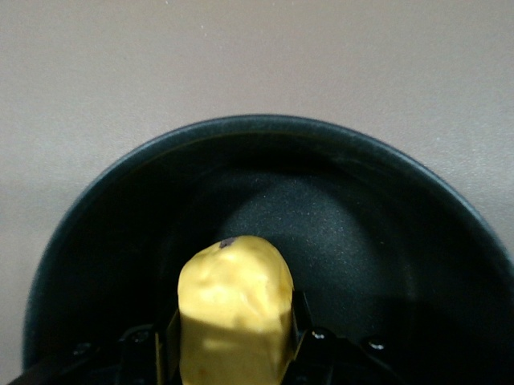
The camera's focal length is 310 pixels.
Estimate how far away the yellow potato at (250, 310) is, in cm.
13.2
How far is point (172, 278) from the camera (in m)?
0.184
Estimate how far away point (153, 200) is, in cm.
15.2
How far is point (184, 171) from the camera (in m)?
0.142
